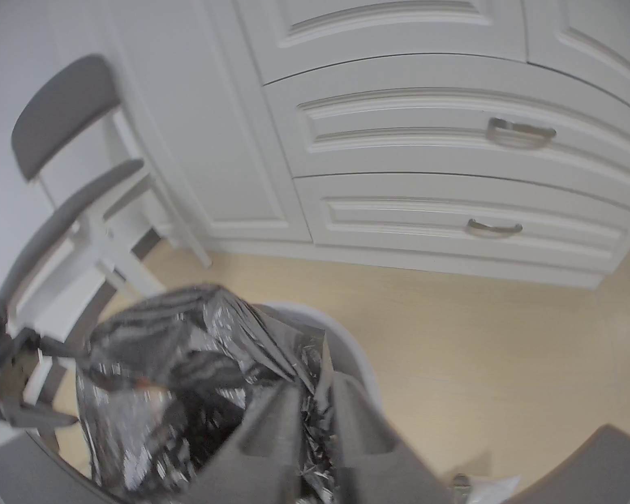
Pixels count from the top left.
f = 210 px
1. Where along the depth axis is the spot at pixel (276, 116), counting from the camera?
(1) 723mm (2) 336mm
2
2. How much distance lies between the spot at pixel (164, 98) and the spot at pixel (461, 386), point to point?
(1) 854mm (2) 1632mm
1
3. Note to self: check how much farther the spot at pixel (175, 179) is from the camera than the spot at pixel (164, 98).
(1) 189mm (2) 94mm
1
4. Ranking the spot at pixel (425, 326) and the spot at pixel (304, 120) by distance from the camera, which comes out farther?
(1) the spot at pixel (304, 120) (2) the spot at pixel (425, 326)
2
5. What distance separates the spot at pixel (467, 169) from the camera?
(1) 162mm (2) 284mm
2
